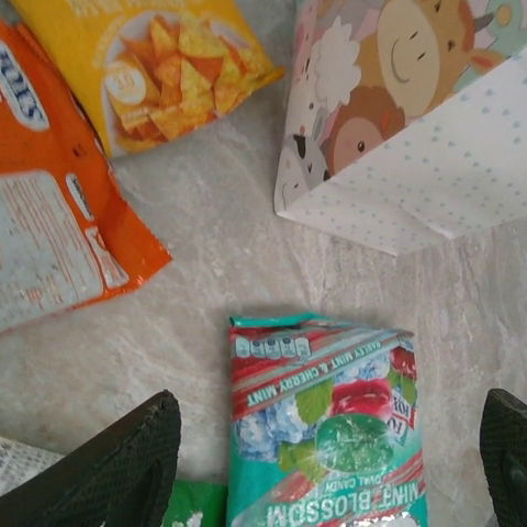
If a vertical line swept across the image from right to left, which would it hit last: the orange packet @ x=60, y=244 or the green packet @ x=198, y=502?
The orange packet
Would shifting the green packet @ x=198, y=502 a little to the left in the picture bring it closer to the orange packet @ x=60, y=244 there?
Yes
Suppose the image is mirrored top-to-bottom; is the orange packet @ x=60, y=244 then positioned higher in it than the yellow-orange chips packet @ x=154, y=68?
Yes
